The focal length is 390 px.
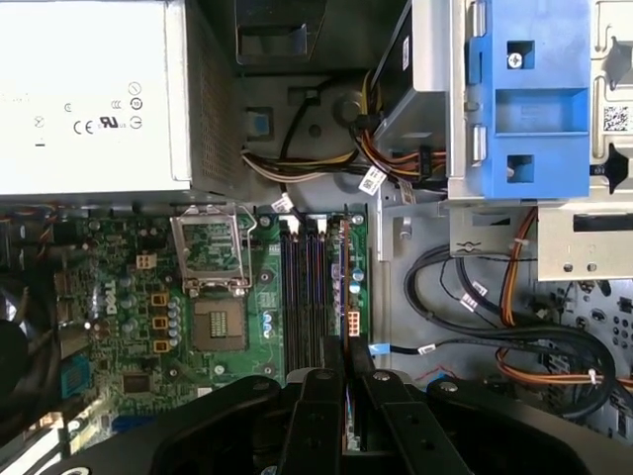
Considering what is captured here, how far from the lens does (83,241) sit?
0.300 metres

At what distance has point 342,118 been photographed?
31.0 cm

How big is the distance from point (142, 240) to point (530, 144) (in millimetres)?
268

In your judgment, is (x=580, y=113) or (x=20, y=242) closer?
(x=580, y=113)

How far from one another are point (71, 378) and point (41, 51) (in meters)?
0.235

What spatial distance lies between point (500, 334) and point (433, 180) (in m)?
0.127

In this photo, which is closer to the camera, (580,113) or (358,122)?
(580,113)

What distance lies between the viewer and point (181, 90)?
0.157 meters

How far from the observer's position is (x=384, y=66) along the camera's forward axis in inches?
8.68

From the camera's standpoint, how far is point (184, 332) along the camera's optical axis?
30.8 centimetres

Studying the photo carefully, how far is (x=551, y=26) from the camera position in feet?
0.486

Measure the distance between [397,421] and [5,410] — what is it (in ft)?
0.763

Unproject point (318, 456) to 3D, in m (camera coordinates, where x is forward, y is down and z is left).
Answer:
(0.076, 0.042, 0.000)

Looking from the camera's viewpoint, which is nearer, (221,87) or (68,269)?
(221,87)

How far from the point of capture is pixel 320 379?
0.117 m

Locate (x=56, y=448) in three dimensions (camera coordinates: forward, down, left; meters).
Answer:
(0.303, 0.162, 0.204)

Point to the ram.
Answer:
(343, 287)

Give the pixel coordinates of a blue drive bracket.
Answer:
(524, 110)

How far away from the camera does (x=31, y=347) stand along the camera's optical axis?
0.233 metres
